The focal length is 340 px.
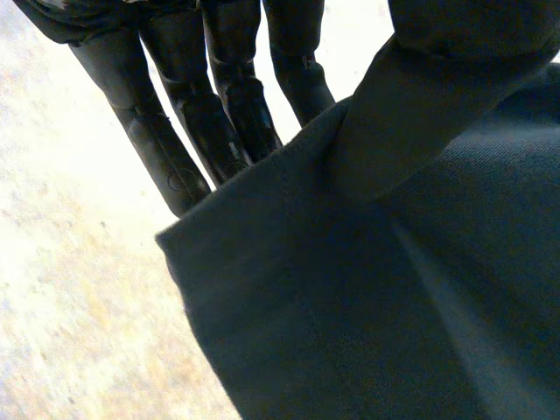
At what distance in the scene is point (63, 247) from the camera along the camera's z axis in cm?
65.3

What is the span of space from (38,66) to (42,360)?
55.2 centimetres

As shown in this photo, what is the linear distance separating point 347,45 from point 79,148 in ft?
1.97

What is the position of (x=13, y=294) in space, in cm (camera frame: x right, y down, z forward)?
(-49.0, 15.0, 62.4)

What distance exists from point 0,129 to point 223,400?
66.7 cm

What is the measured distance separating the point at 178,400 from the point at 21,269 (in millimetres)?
379

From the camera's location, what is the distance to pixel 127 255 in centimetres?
66.8

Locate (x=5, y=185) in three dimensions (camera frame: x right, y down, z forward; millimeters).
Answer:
(-517, -52, 639)

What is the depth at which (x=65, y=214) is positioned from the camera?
655 millimetres

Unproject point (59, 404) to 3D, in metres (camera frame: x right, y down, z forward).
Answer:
(-0.399, 0.345, 0.613)

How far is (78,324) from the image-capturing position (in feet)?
2.09

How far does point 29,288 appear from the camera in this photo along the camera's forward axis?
63.0 centimetres

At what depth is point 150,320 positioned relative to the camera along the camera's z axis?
66.6 centimetres

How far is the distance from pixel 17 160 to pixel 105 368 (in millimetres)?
428

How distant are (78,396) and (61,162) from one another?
0.44 m

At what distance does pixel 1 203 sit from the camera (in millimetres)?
635

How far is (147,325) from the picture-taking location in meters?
0.66

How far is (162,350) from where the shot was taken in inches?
25.83
